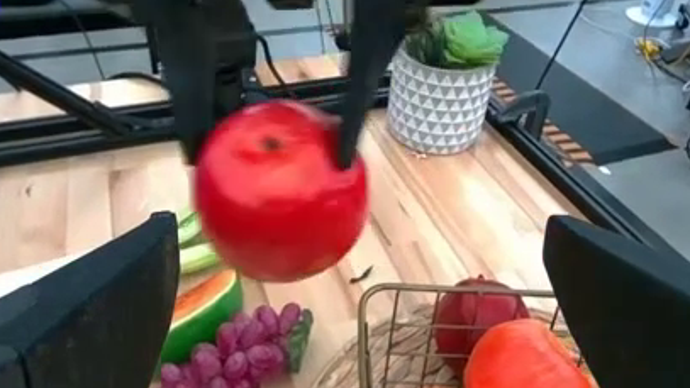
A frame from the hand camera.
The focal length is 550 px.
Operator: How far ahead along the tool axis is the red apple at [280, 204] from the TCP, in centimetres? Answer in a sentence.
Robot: The fingertips would draw even with the red apple at [280, 204] after a forward move of 10 centimetres.
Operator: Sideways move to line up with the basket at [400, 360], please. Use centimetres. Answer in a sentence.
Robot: The left/right displacement of the basket at [400, 360] relative to the tool tip is 6 centimetres right.
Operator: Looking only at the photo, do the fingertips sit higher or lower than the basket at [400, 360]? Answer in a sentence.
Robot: The fingertips are higher in the photo.
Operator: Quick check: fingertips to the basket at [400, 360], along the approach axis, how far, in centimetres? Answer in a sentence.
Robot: The gripper's remaining advance to be level with the basket at [400, 360] is 28 centimetres.
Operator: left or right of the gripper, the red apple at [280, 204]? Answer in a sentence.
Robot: From the hand's current position, the red apple at [280, 204] is to the left.
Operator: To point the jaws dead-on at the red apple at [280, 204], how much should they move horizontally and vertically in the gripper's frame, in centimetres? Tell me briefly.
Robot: Go 3 centimetres left and 4 centimetres down.
